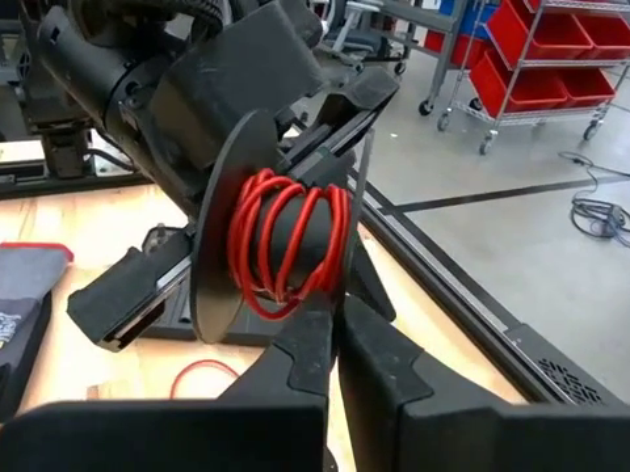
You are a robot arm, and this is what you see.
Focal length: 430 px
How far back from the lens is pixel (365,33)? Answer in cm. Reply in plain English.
The depth of pixel (365,33) is 355.5 centimetres.
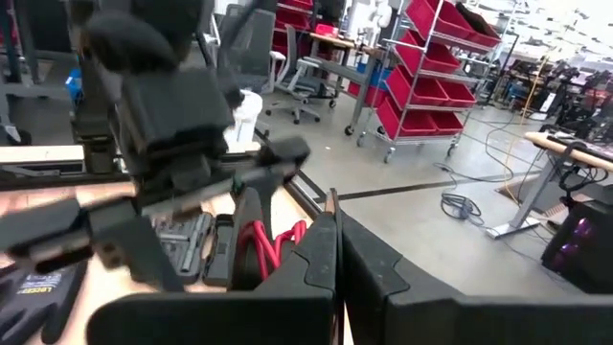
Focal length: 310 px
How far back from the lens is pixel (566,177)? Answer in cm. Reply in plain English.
The depth of pixel (566,177) is 205.5 centimetres.
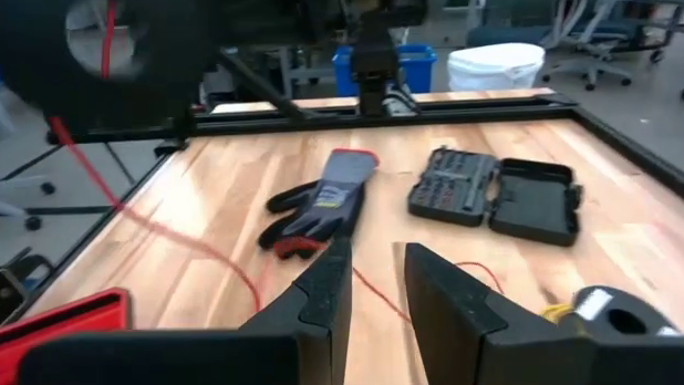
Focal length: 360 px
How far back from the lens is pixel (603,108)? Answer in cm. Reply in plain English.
The depth of pixel (603,108) is 263.0 centimetres.
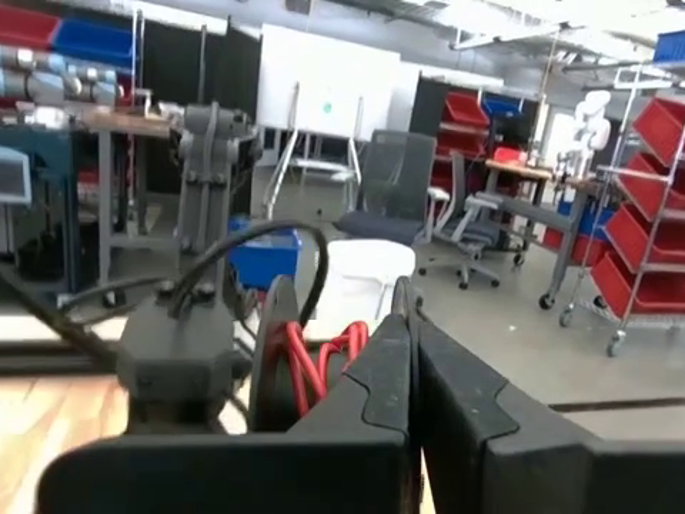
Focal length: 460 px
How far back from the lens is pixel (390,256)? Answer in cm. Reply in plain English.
The depth of pixel (390,256) is 197.2 centimetres.
